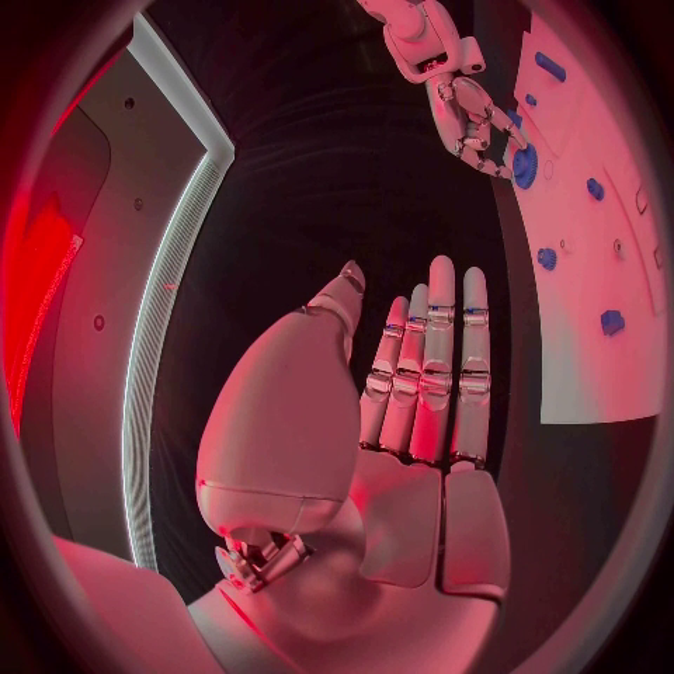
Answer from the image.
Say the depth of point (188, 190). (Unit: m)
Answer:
0.878m
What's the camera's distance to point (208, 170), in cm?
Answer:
94.9cm
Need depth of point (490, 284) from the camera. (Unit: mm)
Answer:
292mm
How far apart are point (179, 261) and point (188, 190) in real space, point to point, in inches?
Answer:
15.8in
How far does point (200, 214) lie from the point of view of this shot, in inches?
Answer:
37.6in
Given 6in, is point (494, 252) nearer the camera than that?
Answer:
No
